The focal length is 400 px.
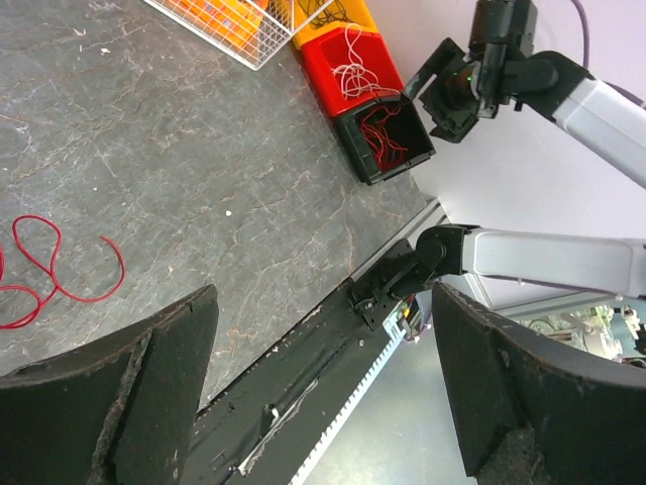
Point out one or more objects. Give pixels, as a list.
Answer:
- cable (52, 274)

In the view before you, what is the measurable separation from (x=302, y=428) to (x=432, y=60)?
1.702 ft

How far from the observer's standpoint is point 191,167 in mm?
427

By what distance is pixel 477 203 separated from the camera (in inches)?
31.98

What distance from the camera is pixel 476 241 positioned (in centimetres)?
49.6

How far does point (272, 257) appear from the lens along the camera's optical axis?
469mm

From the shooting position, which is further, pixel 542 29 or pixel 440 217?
pixel 440 217

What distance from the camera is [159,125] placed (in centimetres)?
41.4

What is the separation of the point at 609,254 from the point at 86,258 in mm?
502

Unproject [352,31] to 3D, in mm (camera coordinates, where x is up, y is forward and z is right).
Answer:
(340, 632, 38)

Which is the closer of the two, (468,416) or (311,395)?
(468,416)

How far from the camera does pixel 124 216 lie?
35.8 centimetres

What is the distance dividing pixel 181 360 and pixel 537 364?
9.0 cm

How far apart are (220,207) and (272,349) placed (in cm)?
16.5

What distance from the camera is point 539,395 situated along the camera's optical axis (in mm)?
73

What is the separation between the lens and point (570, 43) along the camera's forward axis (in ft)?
2.070

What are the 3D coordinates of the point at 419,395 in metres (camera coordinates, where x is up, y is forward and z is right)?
(-0.226, 0.587, 0.134)

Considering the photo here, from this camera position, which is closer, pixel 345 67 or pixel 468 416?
pixel 468 416
